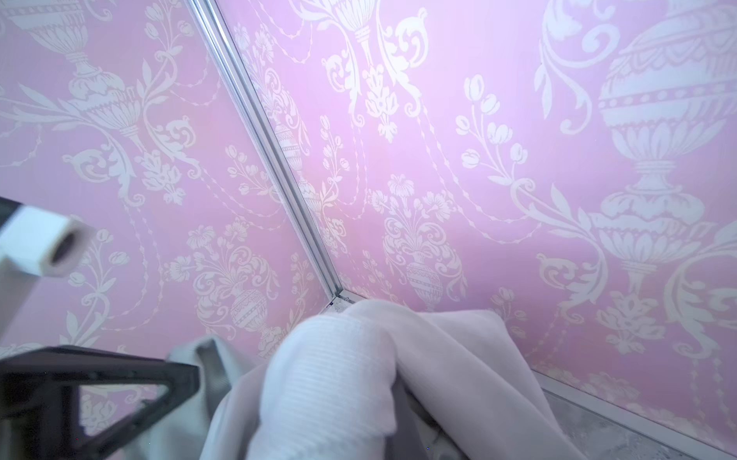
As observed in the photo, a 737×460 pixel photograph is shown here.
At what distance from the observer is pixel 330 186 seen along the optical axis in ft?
1.790

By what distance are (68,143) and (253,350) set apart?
49.3cm

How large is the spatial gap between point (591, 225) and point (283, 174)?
556mm

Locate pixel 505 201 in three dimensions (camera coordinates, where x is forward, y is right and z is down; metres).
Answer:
(0.320, 0.168, -0.033)

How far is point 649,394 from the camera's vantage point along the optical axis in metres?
0.333

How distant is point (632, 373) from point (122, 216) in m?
0.771

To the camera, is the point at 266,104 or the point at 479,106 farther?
the point at 266,104

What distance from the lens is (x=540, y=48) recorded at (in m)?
0.225

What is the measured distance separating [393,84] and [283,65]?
226 mm

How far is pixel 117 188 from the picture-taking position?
0.428 meters

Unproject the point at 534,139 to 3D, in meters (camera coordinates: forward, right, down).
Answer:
(0.266, 0.170, -0.087)

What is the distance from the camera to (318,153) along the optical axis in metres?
0.514

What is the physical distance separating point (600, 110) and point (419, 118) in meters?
0.180

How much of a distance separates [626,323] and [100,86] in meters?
0.778

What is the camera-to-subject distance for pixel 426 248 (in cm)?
45.8

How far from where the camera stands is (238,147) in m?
0.550

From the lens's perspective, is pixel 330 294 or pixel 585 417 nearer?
pixel 585 417

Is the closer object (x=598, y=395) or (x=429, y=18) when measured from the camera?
(x=429, y=18)

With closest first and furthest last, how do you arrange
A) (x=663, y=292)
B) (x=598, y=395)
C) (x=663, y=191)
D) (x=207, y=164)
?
1. (x=663, y=191)
2. (x=663, y=292)
3. (x=598, y=395)
4. (x=207, y=164)

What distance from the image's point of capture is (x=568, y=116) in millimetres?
238

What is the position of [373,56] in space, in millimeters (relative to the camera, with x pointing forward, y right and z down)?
(330, 7, -208)

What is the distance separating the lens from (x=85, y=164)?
400mm

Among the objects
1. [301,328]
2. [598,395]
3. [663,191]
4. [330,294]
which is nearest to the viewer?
[301,328]
